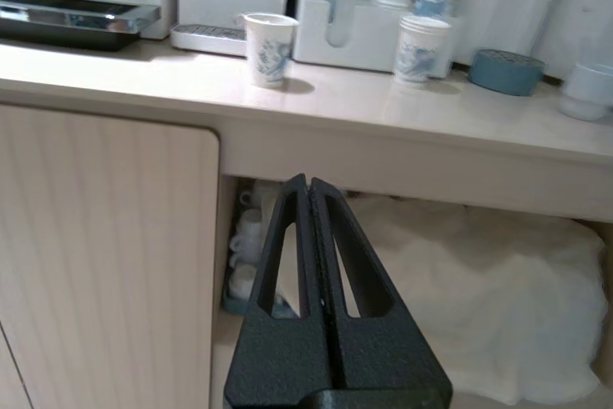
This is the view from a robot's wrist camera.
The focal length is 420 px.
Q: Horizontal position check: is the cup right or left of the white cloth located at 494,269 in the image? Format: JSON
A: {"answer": "left"}
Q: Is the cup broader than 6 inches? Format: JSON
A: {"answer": false}
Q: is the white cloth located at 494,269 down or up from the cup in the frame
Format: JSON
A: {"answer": "down"}
